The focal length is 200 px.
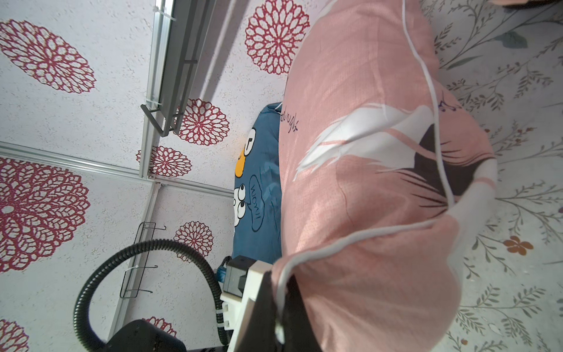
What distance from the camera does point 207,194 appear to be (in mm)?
1023

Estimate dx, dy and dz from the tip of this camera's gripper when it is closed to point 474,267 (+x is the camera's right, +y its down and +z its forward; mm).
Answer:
(235, 55, 141)

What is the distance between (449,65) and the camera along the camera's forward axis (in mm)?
305

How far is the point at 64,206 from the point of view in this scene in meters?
0.72

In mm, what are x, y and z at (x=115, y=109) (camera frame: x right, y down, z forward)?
(-519, -187, 623)

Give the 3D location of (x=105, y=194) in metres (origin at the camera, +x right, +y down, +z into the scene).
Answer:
(-0.704, 0.079, 0.798)

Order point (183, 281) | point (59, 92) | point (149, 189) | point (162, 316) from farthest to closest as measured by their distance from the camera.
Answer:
point (149, 189) → point (183, 281) → point (162, 316) → point (59, 92)

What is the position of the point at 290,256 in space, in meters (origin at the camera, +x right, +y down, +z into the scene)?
(0.005, 0.034, 0.087)

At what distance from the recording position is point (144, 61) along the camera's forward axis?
0.52 m

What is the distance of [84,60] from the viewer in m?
0.50

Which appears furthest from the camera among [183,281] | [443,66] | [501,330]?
[183,281]

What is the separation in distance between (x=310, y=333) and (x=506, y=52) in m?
0.39

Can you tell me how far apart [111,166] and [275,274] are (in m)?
1.03

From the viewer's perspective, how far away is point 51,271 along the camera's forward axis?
632 millimetres

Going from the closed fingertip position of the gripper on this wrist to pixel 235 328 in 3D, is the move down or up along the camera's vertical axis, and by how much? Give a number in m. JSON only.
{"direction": "down", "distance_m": 0.100}

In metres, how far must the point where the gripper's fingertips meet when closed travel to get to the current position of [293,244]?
0.11

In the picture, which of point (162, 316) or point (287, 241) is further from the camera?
point (162, 316)

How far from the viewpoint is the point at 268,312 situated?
69 mm

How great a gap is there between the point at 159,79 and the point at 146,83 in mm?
80

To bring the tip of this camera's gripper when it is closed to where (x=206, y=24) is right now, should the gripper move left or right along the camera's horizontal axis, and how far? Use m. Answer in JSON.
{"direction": "left", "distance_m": 0.139}

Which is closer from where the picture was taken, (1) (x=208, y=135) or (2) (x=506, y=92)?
(2) (x=506, y=92)

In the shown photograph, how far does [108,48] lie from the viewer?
19.02 inches

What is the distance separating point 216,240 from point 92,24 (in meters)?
0.80

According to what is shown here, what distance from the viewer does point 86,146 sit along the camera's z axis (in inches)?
28.97

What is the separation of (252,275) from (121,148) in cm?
82.8

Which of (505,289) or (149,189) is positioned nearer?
(505,289)

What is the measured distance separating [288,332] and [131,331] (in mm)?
195
